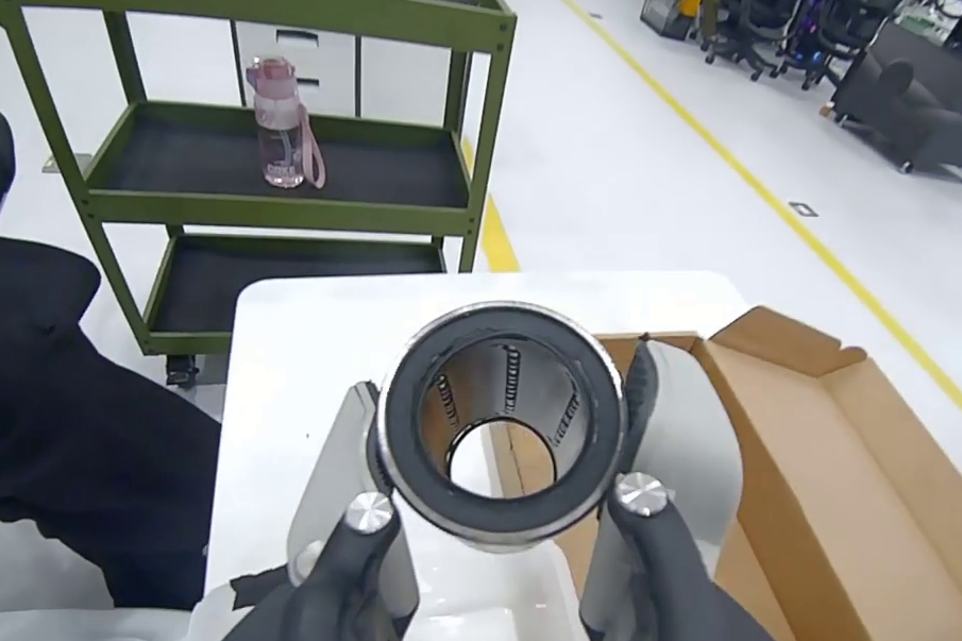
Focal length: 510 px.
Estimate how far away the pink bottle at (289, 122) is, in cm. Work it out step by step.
Physical size ≈ 9.0 cm
Opposite edges: (257, 129), (308, 119)
Apparent size = √((308 − 257)² + (129 − 119)²) = 52 px
Distance from the camera = focal length × physical size / apparent size = 510 × 9.0 / 52 = 88.3 cm
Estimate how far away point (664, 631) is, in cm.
6.9
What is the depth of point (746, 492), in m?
0.432
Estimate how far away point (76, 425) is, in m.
0.401
